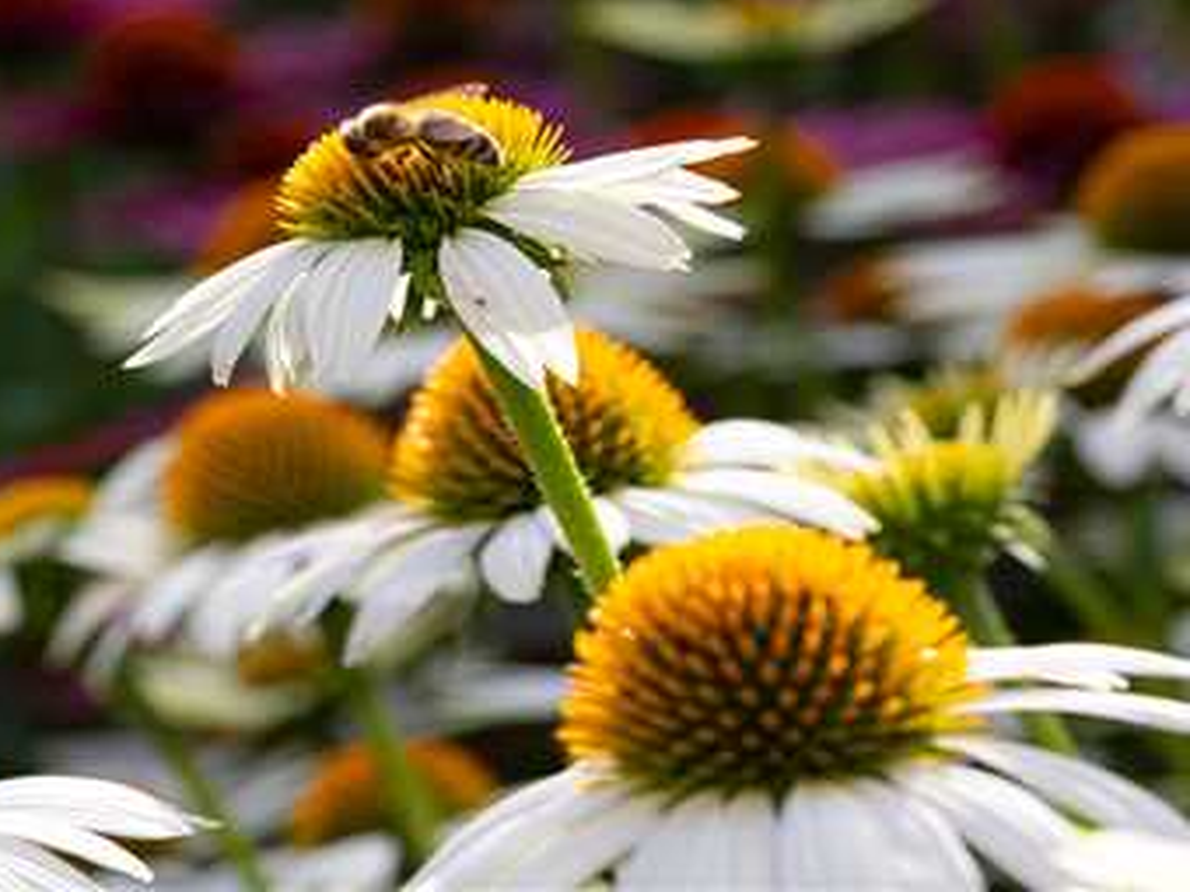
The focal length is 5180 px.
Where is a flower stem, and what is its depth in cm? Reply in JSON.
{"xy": [554, 473], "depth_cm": 46.0}
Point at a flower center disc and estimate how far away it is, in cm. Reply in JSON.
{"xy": [761, 666], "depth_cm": 44.4}
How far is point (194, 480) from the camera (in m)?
0.669
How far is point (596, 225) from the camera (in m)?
0.458
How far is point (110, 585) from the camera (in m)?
0.676
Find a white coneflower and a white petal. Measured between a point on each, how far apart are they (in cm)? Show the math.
White coneflower: pixel (505, 505), depth ≈ 53.3 cm
White petal: pixel (82, 806), depth ≈ 45.9 cm
Offset across the image ≈ 4.6 cm
Depth offset = 53.3 - 45.9 = 7.4 cm
Total distance = √(offset across the image² + depth offset²) = √(4.6² + 7.4²) = 8.7 cm
